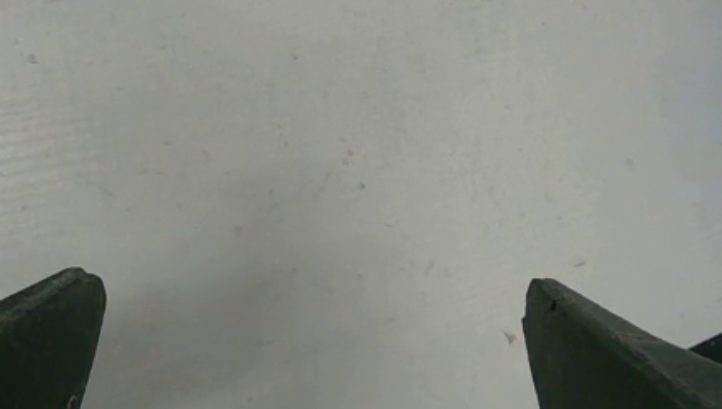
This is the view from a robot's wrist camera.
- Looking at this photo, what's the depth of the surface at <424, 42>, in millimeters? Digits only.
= 288
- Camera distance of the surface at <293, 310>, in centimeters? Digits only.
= 25.2
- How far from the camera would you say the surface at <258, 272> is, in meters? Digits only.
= 0.247
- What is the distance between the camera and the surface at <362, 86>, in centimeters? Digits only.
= 27.3
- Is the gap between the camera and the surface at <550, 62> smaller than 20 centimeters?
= No.
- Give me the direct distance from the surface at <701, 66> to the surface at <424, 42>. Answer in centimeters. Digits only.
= 16.8
